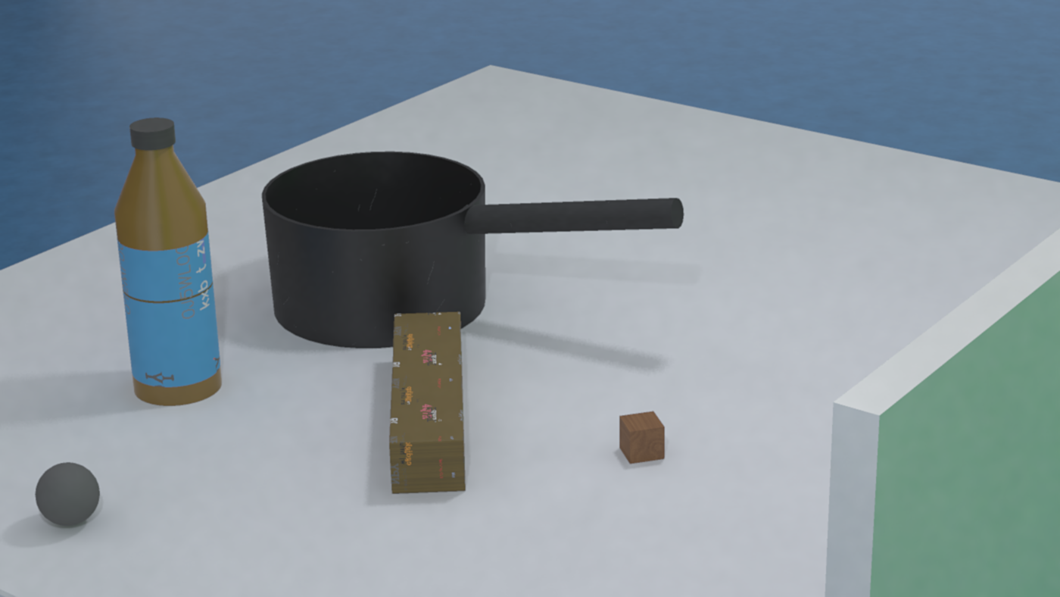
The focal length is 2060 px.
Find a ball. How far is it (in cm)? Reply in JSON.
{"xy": [67, 494], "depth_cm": 127.8}
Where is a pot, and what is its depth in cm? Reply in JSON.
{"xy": [407, 261], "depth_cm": 150.6}
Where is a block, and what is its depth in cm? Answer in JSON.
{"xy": [641, 437], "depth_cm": 135.3}
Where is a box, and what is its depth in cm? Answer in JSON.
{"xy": [427, 404], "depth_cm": 135.9}
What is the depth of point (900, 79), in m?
4.79
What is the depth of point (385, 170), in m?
1.65
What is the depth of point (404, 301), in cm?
151.8
